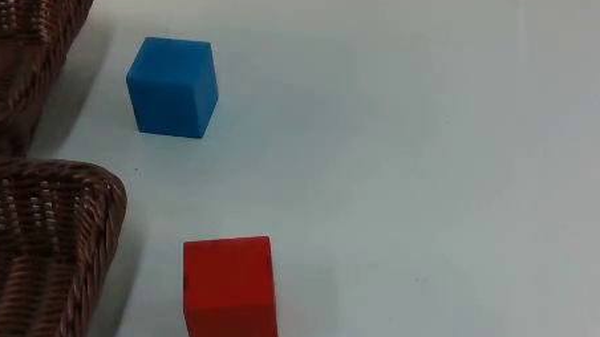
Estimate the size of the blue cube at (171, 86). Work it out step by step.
Actual span ≈ 6.7 cm
Edge pixels: (167, 134), (176, 40)
Apparent span = √((176 - 167)² + (134 - 40)²) = 94 px
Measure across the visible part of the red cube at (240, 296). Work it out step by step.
Actual span ≈ 4.8 cm
Edge pixels: (184, 300), (274, 294)
Apparent span = √((274 - 184)² + (300 - 294)²) = 90 px
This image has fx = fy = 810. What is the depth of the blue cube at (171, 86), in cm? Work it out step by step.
Distance = focal length · actual span / apparent span = 810 · 6.7 / 94 = 57.7 cm
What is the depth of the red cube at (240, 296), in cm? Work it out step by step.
Distance = focal length · actual span / apparent span = 810 · 4.8 / 90 = 43.2 cm
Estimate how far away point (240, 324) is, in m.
0.443
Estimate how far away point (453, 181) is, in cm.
55.0
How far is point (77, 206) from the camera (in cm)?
48.4
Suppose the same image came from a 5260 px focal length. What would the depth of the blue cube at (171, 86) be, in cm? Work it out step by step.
Distance = focal length · actual span / apparent span = 5260 · 6.7 / 94 = 374.9 cm
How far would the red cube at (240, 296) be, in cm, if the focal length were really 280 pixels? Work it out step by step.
Distance = focal length · actual span / apparent span = 280 · 4.8 / 90 = 14.9 cm
